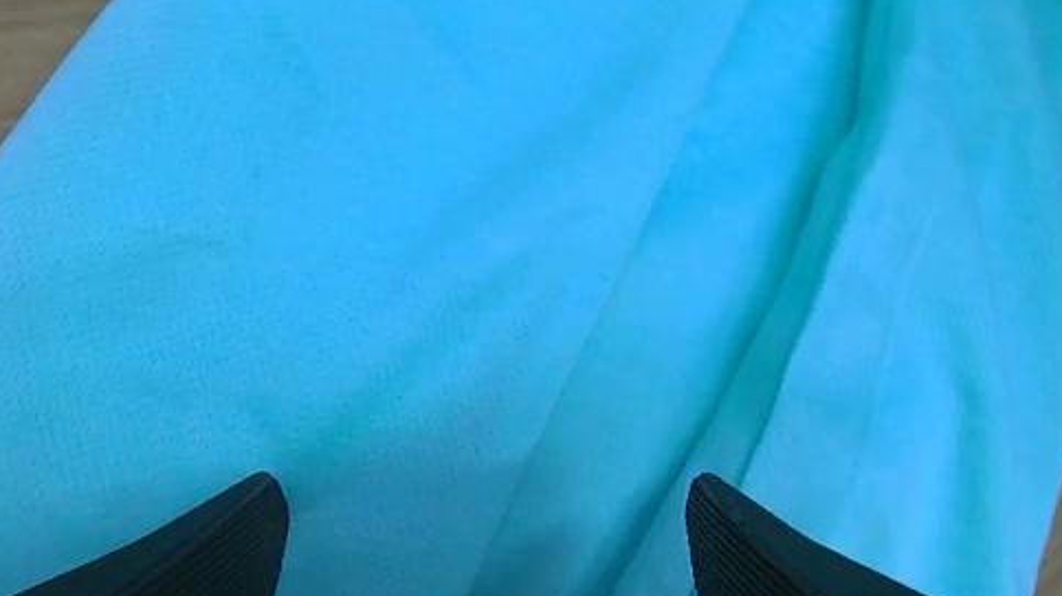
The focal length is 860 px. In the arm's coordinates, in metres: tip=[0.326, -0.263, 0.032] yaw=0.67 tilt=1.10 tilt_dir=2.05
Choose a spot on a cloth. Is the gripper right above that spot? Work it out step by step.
Cloth: at (482, 196)
Where the gripper would land: (462, 500)
Gap right in the image ≈ 0.003 m
Gap up in the image ≈ 0.058 m
Image right, in the arm's axes = (cos(yaw), sin(yaw)) = (cos(0.67), sin(0.67)) = (0.784, 0.621)
Image up, in the arm's axes = (-sin(yaw), cos(yaw)) = (-0.621, 0.784)
Move = gap right × image right + gap up × image up = 0.003 × (0.784, 0.621) + 0.058 × (-0.621, 0.784) = (-0.034, 0.047) m
New position = tip + move = (0.326, -0.263) + (-0.034, 0.047) = (0.292, -0.216) m
Distance to move = √((-0.034)² + 0.047²) = 0.058 m
Lined up (within 0.02 m)? 0.058 ≥ 0.02, so no
